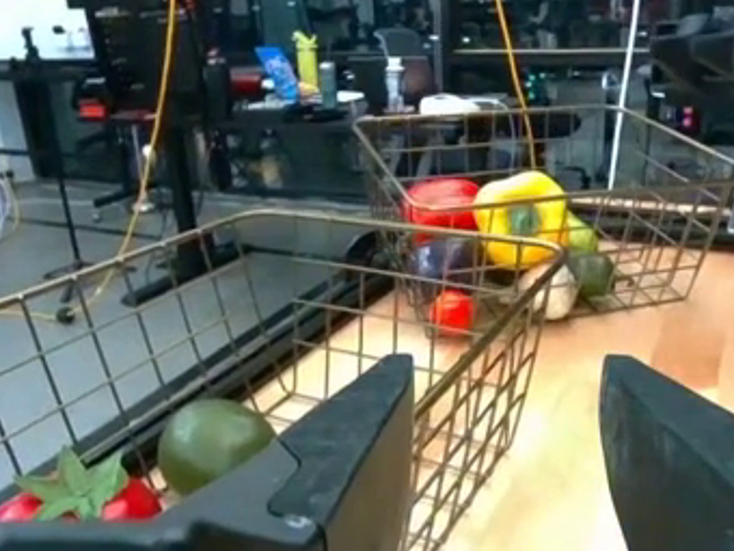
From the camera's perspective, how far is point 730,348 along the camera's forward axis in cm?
48.7

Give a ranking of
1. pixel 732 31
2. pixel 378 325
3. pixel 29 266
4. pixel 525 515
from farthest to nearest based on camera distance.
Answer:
pixel 29 266
pixel 378 325
pixel 732 31
pixel 525 515

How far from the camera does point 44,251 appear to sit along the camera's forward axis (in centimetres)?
360.6

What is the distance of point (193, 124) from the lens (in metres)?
2.460

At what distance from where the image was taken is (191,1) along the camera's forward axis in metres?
2.270

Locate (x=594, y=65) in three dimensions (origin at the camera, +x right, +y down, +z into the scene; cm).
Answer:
(110.7, -101.6, 326.6)

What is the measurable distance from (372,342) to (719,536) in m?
0.476

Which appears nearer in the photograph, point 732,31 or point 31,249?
point 732,31

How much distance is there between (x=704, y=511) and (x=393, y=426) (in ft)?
0.114

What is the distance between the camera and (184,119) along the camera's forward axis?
2.439 meters

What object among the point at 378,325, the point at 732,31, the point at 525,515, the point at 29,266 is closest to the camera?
the point at 525,515

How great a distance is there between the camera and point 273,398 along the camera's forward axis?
46.9cm

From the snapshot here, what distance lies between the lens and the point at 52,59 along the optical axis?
3392 millimetres

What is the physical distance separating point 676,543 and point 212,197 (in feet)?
13.723

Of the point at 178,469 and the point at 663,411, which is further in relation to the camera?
the point at 178,469

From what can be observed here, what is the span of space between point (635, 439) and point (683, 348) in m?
0.452

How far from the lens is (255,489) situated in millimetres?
65

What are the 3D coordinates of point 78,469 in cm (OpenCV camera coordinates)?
(-11.7, 8.0, 30.2)

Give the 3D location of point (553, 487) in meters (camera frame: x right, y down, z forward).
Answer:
(0.098, 0.110, 0.356)

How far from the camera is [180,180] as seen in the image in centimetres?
292.5

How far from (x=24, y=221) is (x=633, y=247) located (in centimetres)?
406.6

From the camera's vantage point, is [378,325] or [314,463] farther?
[378,325]

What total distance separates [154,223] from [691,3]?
310.2 centimetres
